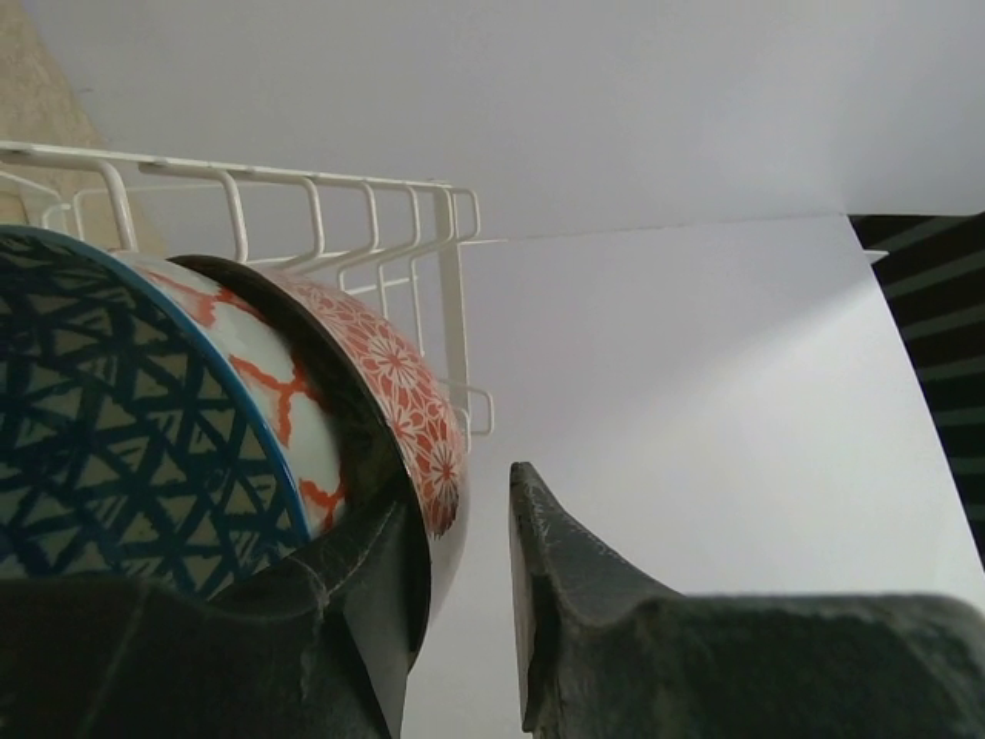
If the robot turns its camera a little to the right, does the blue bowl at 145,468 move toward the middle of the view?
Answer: no
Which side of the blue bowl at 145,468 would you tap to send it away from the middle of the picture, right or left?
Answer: right
